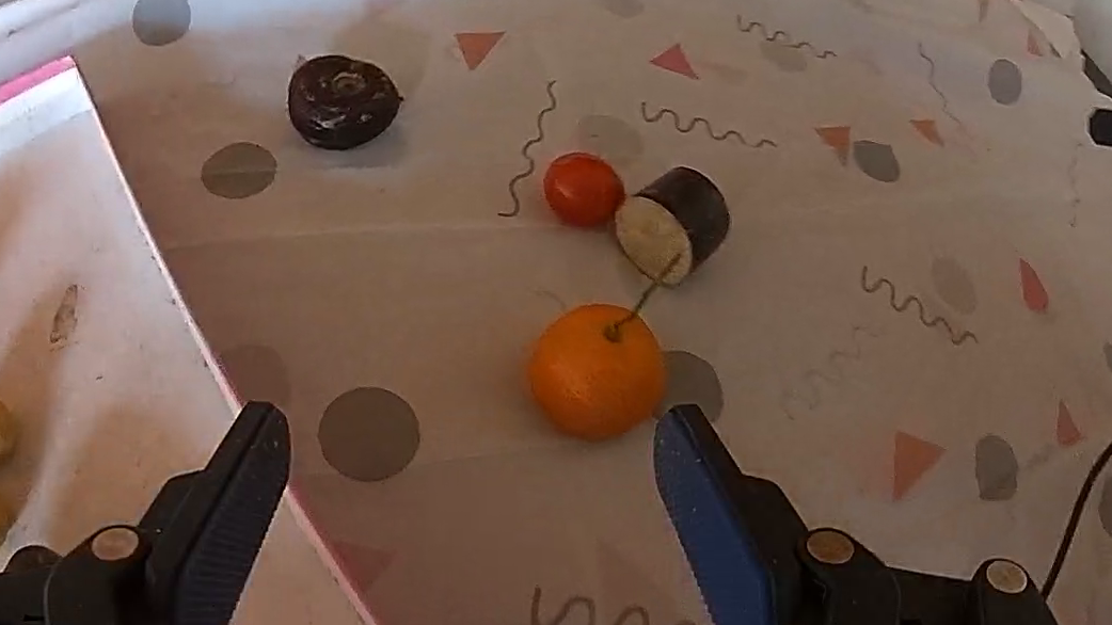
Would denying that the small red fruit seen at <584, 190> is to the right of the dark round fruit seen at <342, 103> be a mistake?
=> yes
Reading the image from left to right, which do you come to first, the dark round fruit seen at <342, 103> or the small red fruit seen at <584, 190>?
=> the dark round fruit
